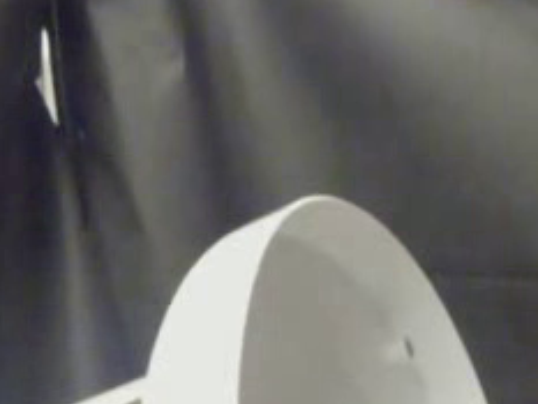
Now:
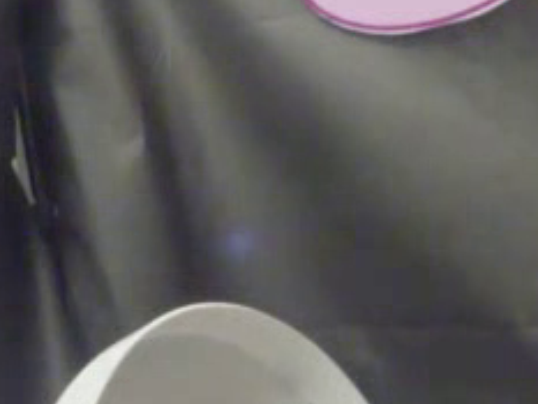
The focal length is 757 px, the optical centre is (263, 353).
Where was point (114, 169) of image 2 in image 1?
[149, 90]
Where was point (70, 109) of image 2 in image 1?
[105, 27]
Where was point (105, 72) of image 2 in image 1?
out of view
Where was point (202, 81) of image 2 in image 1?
[248, 11]
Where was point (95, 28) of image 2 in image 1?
out of view
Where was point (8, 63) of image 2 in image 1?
out of view
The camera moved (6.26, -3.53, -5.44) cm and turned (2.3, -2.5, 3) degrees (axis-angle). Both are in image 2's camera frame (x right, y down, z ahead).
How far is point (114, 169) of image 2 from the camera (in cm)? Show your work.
Match in image 1: (149, 90)
Lens distortion: too large to triangulate
Estimated depth: about 74.1 cm
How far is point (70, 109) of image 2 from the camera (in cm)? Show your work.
Match in image 1: (105, 27)
Lens distortion: too large to triangulate
Estimated depth: about 73.7 cm
